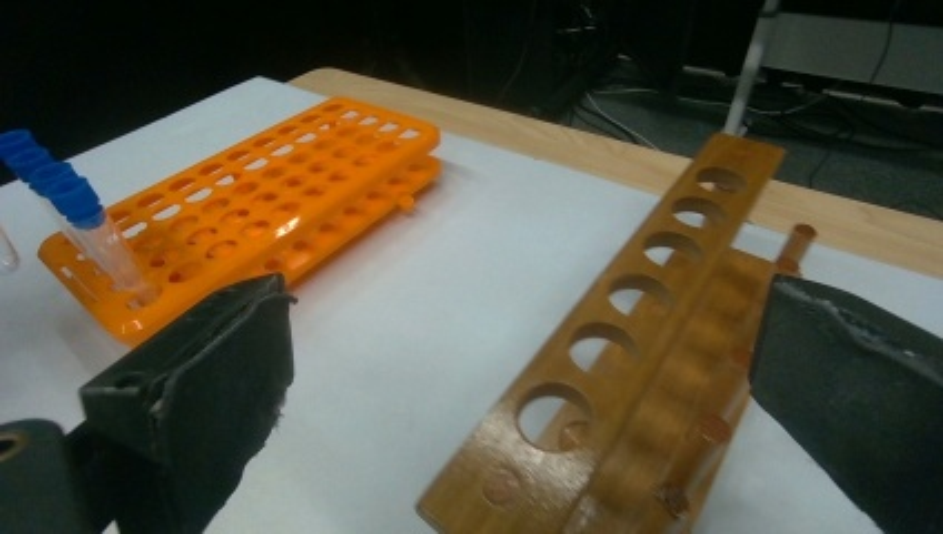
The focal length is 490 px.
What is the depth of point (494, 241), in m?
0.336
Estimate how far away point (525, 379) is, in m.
0.154
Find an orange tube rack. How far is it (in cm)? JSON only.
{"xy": [250, 216], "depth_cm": 29.6}
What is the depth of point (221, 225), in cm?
29.1
